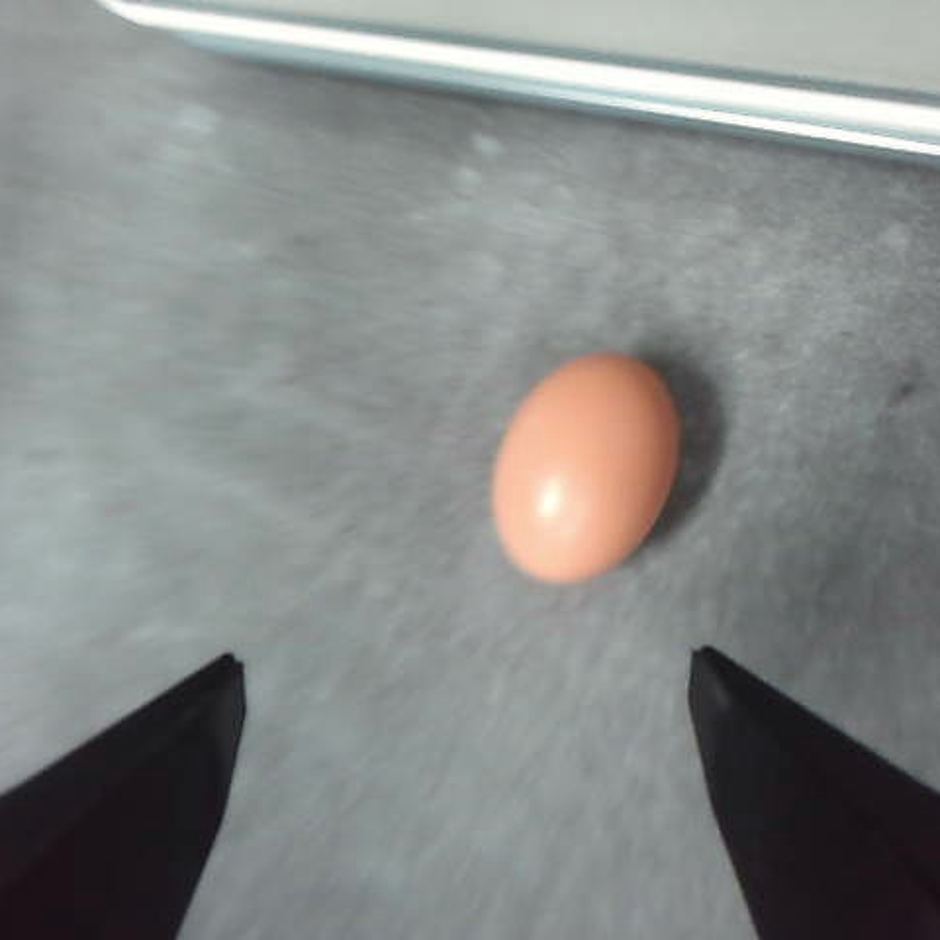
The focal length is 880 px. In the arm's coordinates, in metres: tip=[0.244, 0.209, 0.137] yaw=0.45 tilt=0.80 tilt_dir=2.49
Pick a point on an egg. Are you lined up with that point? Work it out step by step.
Egg: pixel (584, 467)
Spot straight below the gripper: (659, 719)
Gap right in the picture ≈ -0.006 m
Gap up in the picture ≈ 0.055 m
Picture right, in the arm's axes = (cos(yaw), sin(yaw)) = (cos(0.45), sin(0.45)) = (0.900, 0.435)
Picture up, in the arm's axes = (-sin(yaw), cos(yaw)) = (-0.435, 0.900)
Move = gap right × picture right + gap up × picture up = -0.006 × (0.900, 0.435) + 0.055 × (-0.435, 0.900) = (-0.029, 0.047) m
Target = tip + move = (0.244, 0.209) + (-0.029, 0.047) = (0.215, 0.256) m
Distance to move = √((-0.029)² + 0.047²) = 0.055 m
Lined up (within 0.02 m)? 0.055 ≥ 0.02, so no
